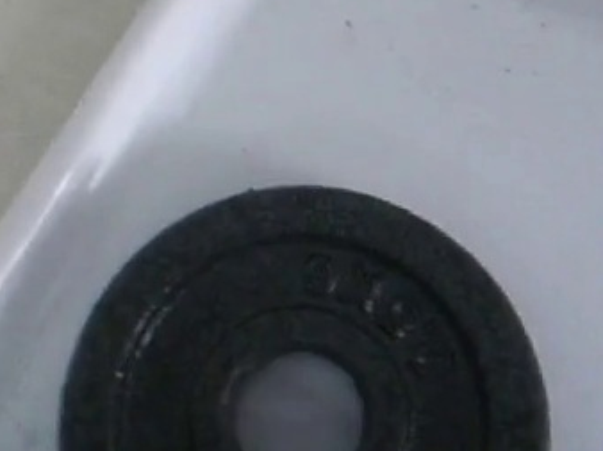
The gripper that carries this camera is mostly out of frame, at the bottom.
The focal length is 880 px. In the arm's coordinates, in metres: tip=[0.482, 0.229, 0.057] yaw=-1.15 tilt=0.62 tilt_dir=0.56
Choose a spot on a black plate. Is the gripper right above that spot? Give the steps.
Black plate: at (166, 421)
Going straight down, the gripper lands at: (264, 438)
Gap right in the image ~ -0.016 m
Gap up in the image ~ 0.003 m
Image right, in the arm's axes = (cos(yaw), sin(yaw)) = (cos(-1.15), sin(-1.15)) = (0.408, -0.913)
Image up, in the arm's axes = (-sin(yaw), cos(yaw)) = (0.913, 0.408)
Move = gap right * image right + gap up * image up = -0.016 * (0.408, -0.913) + 0.003 * (0.913, 0.408) = (-0.004, 0.016) m
Goal = tip + move = (0.482, 0.229) + (-0.004, 0.016) = (0.478, 0.245) m
Distance to move = sqrt((-0.004)**2 + 0.016**2) = 0.016 m
Lined up (within 0.02 m)? 0.016 < 0.02, so yes
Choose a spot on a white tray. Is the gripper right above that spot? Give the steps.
White tray: at (432, 47)
Going straight down, the gripper lands at: (264, 438)
Gap right in the image ~ 0.034 m
Gap up in the image ~ 0.081 m
Image right, in the arm's axes = (cos(yaw), sin(yaw)) = (cos(-1.15), sin(-1.15)) = (0.408, -0.913)
Image up, in the arm's axes = (-sin(yaw), cos(yaw)) = (0.913, 0.408)
Move = gap right * image right + gap up * image up = 0.034 * (0.408, -0.913) + 0.081 * (0.913, 0.408) = (0.088, 0.002) m
Goal = tip + move = (0.482, 0.229) + (0.088, 0.002) = (0.570, 0.231) m
Distance to move = sqrt(0.088**2 + 0.002**2) = 0.088 m
Lined up (within 0.02 m)? 0.088 >= 0.02, so no
